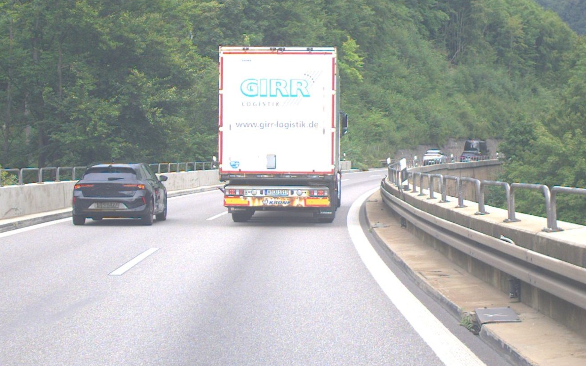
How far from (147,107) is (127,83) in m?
1.48

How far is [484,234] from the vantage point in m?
17.2

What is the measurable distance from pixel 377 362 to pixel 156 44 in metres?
60.4

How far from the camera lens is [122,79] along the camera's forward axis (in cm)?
7246

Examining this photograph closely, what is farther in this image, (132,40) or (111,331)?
(132,40)

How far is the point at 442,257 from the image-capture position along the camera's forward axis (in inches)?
871

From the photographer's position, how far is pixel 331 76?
3274 centimetres

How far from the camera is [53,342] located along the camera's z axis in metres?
12.7

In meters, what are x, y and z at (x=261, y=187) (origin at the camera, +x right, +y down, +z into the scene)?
(-0.67, 0.10, 33.13)

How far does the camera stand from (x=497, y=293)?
53.5 ft

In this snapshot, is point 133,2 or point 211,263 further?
point 133,2

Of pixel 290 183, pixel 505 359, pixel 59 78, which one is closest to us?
pixel 505 359

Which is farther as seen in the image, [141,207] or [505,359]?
[141,207]

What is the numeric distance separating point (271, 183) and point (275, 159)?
4.35 ft

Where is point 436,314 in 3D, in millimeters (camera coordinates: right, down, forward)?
(1423, 1299, 15375)

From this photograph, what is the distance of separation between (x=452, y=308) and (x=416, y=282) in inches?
137

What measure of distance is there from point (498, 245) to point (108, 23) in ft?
175

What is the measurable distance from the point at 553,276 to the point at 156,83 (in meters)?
58.8

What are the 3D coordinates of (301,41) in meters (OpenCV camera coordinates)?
(0.18, -3.00, 32.88)

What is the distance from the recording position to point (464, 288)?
1717 cm

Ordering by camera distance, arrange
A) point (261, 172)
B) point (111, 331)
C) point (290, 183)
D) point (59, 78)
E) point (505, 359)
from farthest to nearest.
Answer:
1. point (59, 78)
2. point (290, 183)
3. point (261, 172)
4. point (111, 331)
5. point (505, 359)

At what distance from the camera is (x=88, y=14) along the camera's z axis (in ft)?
225

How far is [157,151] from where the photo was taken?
73.9 m
